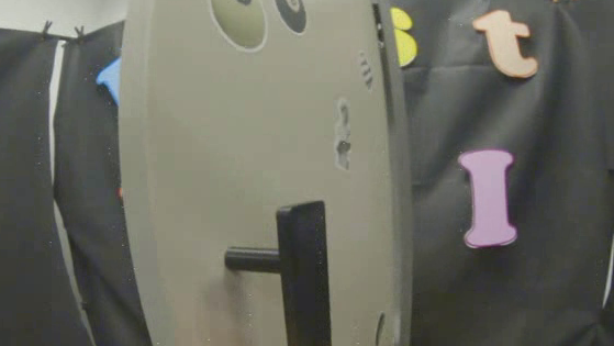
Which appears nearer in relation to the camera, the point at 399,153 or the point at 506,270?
the point at 399,153

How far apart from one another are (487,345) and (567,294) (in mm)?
328

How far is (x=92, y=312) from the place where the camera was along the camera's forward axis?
1.02m

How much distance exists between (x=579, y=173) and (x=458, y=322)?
65.5 centimetres

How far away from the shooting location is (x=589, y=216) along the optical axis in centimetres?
86.1

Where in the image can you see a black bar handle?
[303,299]

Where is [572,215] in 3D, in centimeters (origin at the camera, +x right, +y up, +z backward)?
(80.5, -9.9, -87.4)

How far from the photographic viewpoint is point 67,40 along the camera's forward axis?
1189 mm

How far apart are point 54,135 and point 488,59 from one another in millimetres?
1508

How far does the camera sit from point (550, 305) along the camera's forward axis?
868 mm

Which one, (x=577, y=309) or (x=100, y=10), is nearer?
(x=577, y=309)

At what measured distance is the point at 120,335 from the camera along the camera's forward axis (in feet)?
3.24

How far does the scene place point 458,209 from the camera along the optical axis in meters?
0.94

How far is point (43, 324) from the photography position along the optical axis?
0.86 metres

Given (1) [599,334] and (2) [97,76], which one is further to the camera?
(2) [97,76]

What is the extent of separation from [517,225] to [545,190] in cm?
15.2

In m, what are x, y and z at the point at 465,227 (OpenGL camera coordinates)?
(0.444, -0.160, -0.931)

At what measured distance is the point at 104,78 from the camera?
1135 mm
